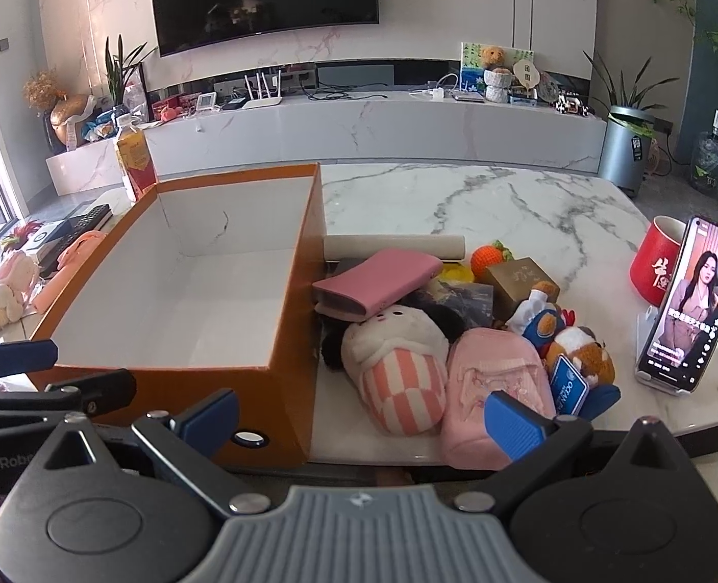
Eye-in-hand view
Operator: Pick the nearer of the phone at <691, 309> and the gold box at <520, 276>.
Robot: phone
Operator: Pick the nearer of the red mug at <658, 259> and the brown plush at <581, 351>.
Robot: brown plush
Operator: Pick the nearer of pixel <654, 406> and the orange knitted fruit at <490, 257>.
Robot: pixel <654, 406>
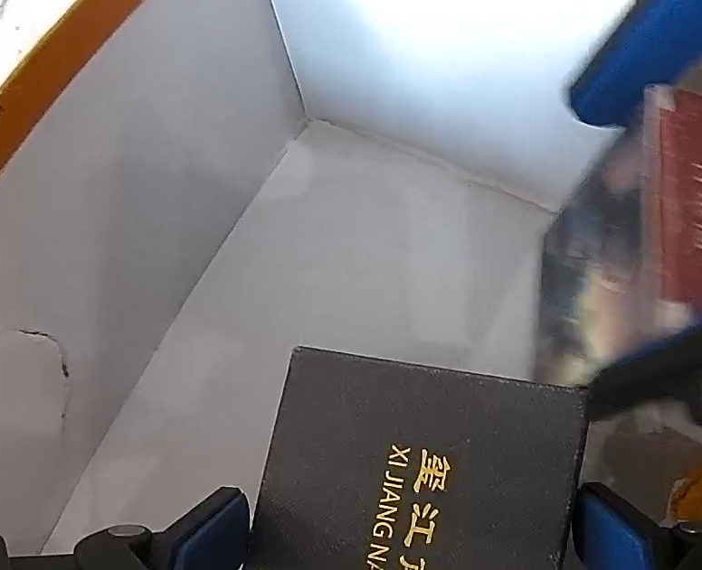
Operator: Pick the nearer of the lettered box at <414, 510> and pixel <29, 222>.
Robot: lettered box at <414, 510>
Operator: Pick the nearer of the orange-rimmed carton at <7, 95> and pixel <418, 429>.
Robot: pixel <418, 429>
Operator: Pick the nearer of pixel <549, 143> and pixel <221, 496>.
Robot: pixel <221, 496>
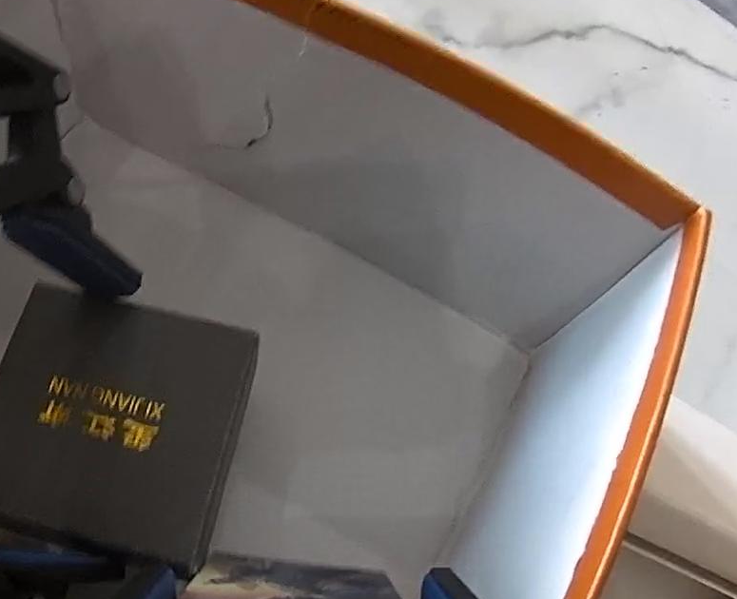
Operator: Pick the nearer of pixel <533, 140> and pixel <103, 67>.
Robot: pixel <533, 140>
